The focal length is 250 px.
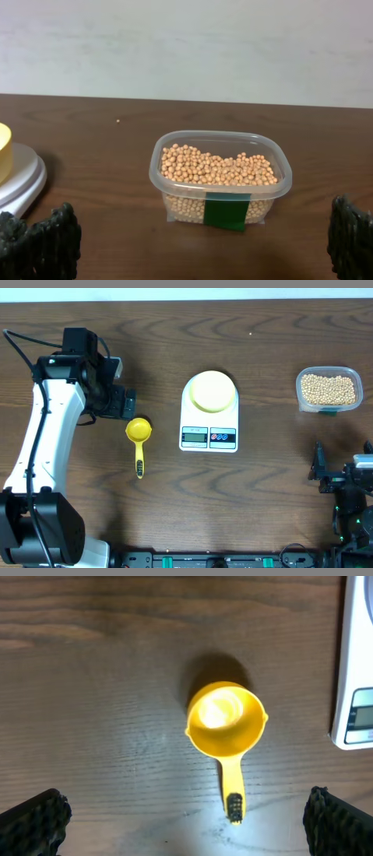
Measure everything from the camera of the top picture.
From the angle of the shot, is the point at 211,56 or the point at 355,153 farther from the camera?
the point at 211,56

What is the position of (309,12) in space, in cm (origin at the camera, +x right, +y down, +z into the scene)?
(26.3, -27.1, 52.2)

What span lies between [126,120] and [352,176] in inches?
16.41

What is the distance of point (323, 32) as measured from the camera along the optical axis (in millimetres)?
541

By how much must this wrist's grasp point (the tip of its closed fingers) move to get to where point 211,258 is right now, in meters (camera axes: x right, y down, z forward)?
(0.022, 0.089, 0.166)

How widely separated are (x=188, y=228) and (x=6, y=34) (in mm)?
565

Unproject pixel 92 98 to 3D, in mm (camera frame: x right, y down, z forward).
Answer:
(-224, -99, 611)

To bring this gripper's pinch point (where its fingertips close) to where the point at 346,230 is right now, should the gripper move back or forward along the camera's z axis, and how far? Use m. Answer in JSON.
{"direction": "back", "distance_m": 0.018}

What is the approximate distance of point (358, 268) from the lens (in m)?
0.072

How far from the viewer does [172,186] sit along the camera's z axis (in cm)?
25.2

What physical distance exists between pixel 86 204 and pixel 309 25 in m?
0.557

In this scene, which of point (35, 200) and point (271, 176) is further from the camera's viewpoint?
point (35, 200)

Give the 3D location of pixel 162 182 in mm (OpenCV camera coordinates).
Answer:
(-24, 42, 256)

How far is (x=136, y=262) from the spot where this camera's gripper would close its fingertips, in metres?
0.194

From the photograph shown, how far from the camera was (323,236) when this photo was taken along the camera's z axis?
0.284m

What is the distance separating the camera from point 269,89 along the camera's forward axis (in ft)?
1.995

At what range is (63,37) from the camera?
549mm

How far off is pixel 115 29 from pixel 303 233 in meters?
0.516

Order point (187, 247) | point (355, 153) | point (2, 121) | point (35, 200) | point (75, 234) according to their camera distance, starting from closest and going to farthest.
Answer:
point (75, 234) → point (187, 247) → point (35, 200) → point (355, 153) → point (2, 121)

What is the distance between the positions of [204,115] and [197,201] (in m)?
0.309

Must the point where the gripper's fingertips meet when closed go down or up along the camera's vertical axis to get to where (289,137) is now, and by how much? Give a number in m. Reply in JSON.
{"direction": "up", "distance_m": 0.040}

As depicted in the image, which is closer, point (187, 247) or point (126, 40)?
point (187, 247)

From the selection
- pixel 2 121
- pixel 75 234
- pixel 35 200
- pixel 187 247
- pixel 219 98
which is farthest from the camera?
pixel 219 98

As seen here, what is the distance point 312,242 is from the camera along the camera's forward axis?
0.908 ft

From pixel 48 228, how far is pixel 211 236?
0.229m

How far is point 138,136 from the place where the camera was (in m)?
0.467

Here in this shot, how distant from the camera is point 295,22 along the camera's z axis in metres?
0.532
